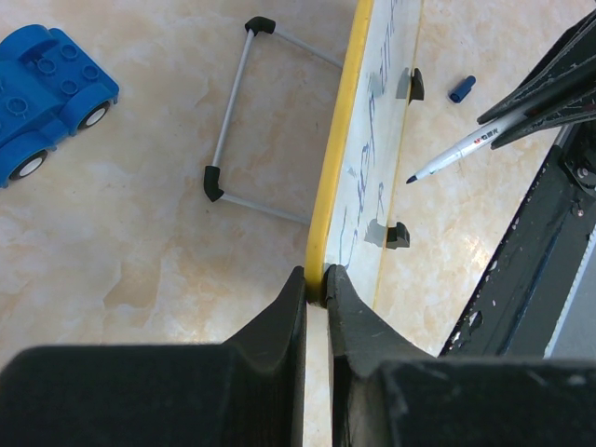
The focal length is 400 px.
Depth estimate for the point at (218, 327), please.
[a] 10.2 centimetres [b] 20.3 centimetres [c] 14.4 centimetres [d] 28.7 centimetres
d

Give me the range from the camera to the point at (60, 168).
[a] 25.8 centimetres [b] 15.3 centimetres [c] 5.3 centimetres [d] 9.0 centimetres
a

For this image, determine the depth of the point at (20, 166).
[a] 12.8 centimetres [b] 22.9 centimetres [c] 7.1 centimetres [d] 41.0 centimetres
b

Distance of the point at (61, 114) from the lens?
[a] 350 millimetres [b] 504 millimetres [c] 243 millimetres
c

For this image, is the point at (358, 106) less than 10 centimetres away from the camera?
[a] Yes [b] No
b

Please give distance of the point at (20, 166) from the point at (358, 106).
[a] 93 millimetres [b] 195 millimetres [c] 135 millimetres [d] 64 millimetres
b

